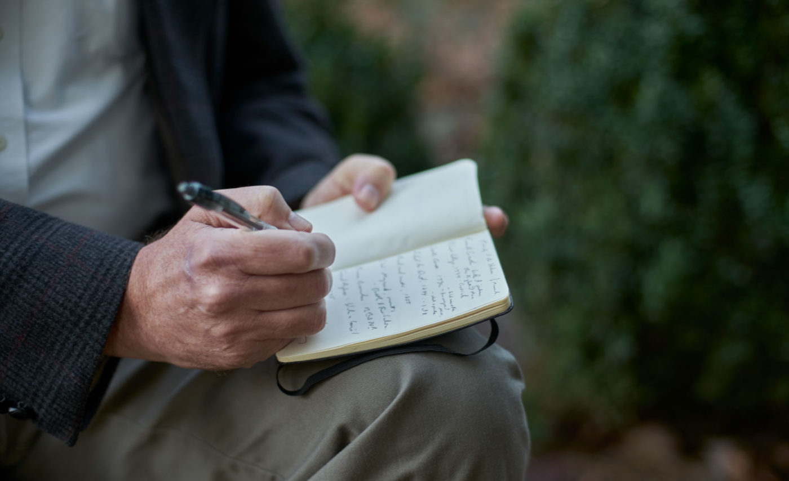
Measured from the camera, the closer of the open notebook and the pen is the pen.
